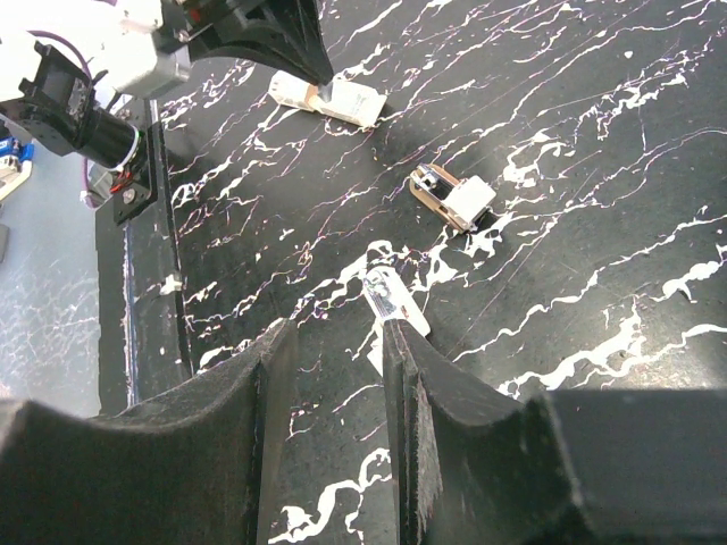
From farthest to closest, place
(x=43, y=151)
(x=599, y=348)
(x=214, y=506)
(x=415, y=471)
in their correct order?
(x=43, y=151) → (x=599, y=348) → (x=415, y=471) → (x=214, y=506)

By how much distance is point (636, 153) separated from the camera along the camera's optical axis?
0.265 metres

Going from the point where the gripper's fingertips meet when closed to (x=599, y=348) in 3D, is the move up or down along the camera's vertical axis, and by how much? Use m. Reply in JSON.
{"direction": "down", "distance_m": 0.023}

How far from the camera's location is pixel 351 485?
0.292m

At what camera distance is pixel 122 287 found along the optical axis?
1.616 ft

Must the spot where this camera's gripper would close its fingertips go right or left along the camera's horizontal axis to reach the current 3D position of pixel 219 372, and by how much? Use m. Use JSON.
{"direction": "left", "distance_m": 0.022}

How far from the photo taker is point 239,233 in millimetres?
423

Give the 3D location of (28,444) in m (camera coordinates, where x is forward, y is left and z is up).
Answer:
(0.034, 0.026, -0.013)

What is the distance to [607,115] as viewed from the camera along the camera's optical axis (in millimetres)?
282

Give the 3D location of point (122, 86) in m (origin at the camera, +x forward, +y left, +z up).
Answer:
(0.235, 0.129, 0.101)

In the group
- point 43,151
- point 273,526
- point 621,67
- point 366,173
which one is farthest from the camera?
point 43,151

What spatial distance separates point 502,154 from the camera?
1.016 ft

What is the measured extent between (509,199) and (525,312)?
0.078 metres

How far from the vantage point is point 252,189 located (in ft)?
1.417

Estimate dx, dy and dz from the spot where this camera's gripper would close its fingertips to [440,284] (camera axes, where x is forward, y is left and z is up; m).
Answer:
(0.155, -0.060, 0.012)

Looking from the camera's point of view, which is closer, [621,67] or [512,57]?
[621,67]

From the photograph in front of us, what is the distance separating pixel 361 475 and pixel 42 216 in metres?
0.644

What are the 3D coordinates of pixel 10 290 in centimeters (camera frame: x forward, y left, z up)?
(64.3, 51.5, -1.9)

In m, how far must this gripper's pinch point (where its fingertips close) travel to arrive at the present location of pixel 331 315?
0.194

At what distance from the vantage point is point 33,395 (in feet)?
1.722

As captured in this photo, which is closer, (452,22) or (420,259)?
(420,259)

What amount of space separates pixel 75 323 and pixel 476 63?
20.19 inches

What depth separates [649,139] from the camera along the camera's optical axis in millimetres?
264

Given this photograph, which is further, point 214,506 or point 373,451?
point 373,451

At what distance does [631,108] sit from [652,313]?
0.131m

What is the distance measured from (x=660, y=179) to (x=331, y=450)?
267mm

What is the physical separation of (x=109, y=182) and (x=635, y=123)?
58.5 cm
